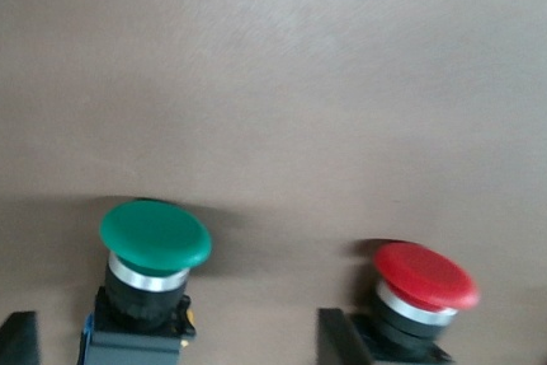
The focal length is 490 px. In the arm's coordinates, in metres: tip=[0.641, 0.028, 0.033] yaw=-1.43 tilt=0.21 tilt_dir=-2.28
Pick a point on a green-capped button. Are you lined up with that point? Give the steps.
Green-capped button: at (146, 305)
Where the gripper would land: (176, 311)
Gap right in the picture: about -0.009 m
Gap up in the picture: about 0.005 m
Picture right, in the arm's axes = (cos(yaw), sin(yaw)) = (cos(-1.43), sin(-1.43)) = (0.140, -0.990)
Picture up, in the arm's axes = (-sin(yaw), cos(yaw)) = (0.990, 0.140)
Move = gap right * picture right + gap up * picture up = -0.009 * (0.140, -0.990) + 0.005 * (0.990, 0.140) = (0.004, 0.010) m
Target = tip + move = (0.641, 0.028) + (0.004, 0.010) = (0.645, 0.038) m
Length of the move = sqrt(0.004^2 + 0.010^2) = 0.011 m
Lined up (within 0.02 m)? 0.011 < 0.02, so yes
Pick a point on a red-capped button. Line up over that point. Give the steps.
Red-capped button: at (420, 282)
Where the gripper would land: (176, 311)
Gap right in the picture: about 0.091 m
Gap up in the picture: about 0.002 m
Picture right, in the arm's axes = (cos(yaw), sin(yaw)) = (cos(-1.43), sin(-1.43)) = (0.140, -0.990)
Picture up, in the arm's axes = (-sin(yaw), cos(yaw)) = (0.990, 0.140)
Move = gap right * picture right + gap up * picture up = 0.091 * (0.140, -0.990) + 0.002 * (0.990, 0.140) = (0.015, -0.090) m
Target = tip + move = (0.641, 0.028) + (0.015, -0.090) = (0.656, -0.062) m
Length of the move = sqrt(0.015^2 + (-0.090)^2) = 0.091 m
Already lined up (within 0.02 m)? 0.091 >= 0.02, so no
